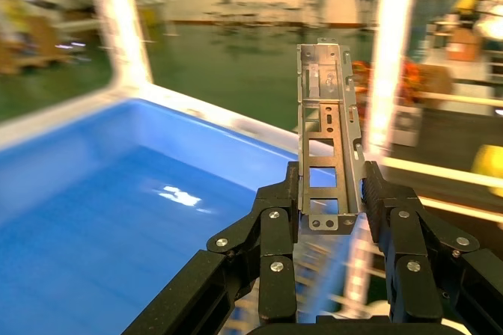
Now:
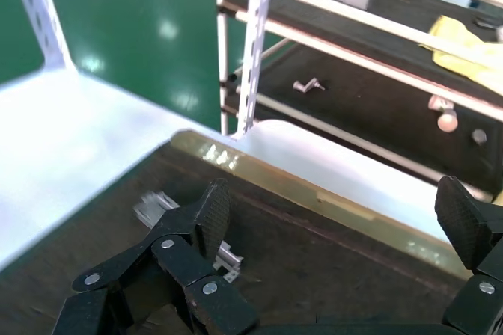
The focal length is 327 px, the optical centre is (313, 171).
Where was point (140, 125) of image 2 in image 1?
hidden
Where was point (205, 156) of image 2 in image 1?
out of view
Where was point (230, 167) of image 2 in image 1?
out of view
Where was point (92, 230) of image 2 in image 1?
out of view
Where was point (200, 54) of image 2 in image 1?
hidden
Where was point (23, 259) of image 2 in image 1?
out of view
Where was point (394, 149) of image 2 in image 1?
hidden
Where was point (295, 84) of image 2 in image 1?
hidden
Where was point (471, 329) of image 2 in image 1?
on the gripper
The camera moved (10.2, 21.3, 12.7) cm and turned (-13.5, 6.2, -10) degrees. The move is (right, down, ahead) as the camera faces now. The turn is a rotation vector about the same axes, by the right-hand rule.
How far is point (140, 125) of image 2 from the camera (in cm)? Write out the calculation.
In image 1: hidden, so can't triangulate
Estimated depth ≈ 58.7 cm
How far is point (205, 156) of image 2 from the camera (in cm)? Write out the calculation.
In image 1: out of view, so can't triangulate
Estimated depth ≈ 43.8 cm
